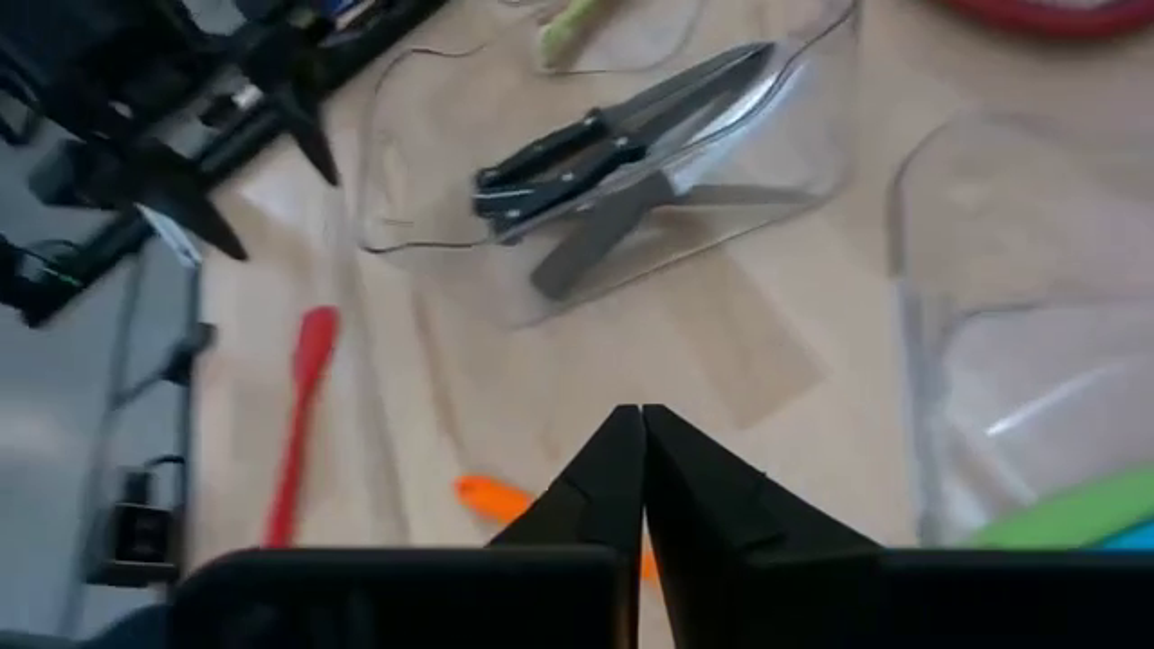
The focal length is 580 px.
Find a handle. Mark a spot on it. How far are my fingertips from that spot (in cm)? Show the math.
Where the fingertips would meet: at (635, 425), depth ≈ 10.9 cm
Handle: at (547, 152), depth ≈ 40.0 cm
Forward = object depth − fingertip depth = 40.0 − 10.9 = 29.1 cm
Right of the fingertips ≈ -3.2 cm
Down from the fingertips ≈ -13.8 cm
Distance = √(forward² + right² + down²) = √(29.1² + (-3.2)² + (-13.8)²) = 32.4 cm
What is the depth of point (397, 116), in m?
0.550
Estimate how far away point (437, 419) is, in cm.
37.0
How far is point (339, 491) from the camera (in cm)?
38.3
